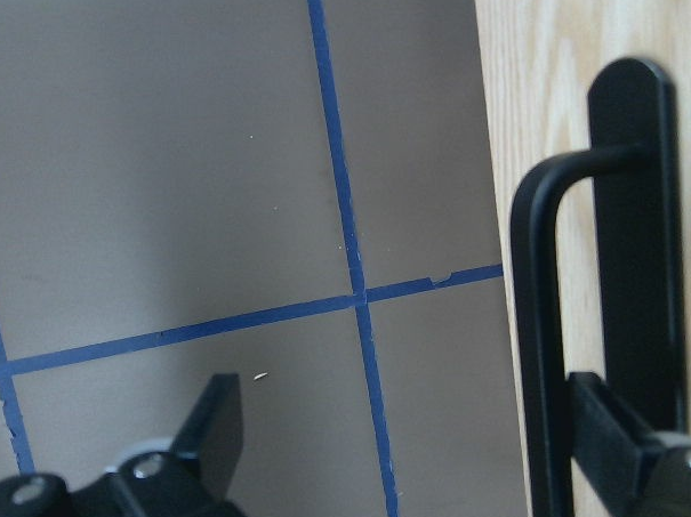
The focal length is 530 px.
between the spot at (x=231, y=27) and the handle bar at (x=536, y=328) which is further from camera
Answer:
spot at (x=231, y=27)
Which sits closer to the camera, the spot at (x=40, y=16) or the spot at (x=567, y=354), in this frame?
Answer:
spot at (x=567, y=354)
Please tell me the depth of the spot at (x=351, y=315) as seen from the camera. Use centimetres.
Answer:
38.0
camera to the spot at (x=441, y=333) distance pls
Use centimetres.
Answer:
39.2
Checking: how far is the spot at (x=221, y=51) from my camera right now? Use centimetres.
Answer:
34.7
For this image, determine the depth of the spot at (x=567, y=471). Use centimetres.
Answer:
13.7
